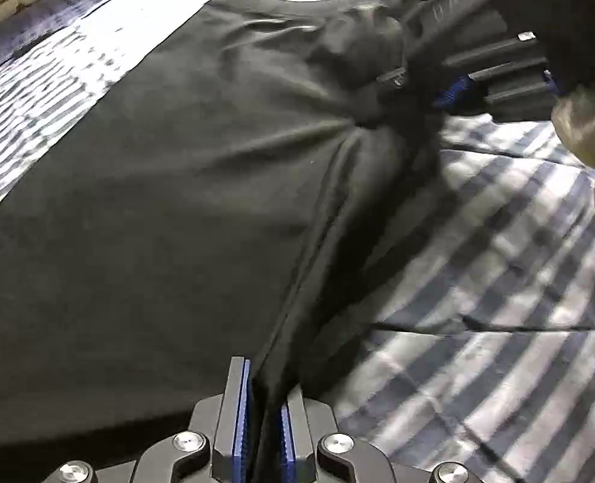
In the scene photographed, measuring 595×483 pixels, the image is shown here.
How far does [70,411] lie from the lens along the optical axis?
113 mm

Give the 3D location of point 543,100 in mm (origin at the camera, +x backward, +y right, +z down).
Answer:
(-128, 107, -62)

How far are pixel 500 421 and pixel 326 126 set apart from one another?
14.7 centimetres

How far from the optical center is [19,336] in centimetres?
13.2

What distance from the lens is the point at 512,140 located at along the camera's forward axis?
185 mm

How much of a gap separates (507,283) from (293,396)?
104 millimetres

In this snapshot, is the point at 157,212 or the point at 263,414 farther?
the point at 157,212

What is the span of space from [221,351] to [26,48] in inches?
22.36

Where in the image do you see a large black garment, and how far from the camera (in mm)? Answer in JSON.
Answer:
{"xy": [151, 196], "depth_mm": 163}

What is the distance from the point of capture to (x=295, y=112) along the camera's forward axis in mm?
180

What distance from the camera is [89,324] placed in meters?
0.134

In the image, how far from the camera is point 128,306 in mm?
137

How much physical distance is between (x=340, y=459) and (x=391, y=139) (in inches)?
5.28

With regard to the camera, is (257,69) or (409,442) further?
(257,69)

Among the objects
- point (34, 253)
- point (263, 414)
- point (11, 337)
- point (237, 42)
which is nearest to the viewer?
point (263, 414)

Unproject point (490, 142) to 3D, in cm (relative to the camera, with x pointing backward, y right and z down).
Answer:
(-18.5, 10.9, -5.6)

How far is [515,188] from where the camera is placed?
0.168 meters

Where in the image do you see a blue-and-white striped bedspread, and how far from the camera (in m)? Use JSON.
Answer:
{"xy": [472, 282], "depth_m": 0.144}

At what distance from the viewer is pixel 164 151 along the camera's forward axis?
0.584 feet
